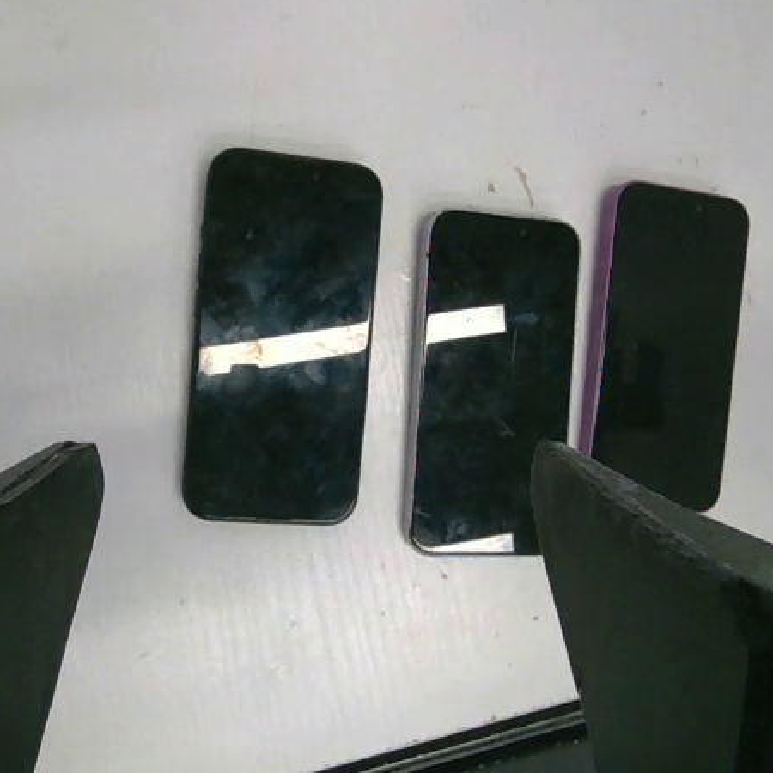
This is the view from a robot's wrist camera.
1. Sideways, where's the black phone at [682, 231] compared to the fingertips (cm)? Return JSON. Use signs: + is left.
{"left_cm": -16.6}
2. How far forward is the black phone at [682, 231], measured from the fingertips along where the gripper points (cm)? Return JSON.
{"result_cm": 18.5}
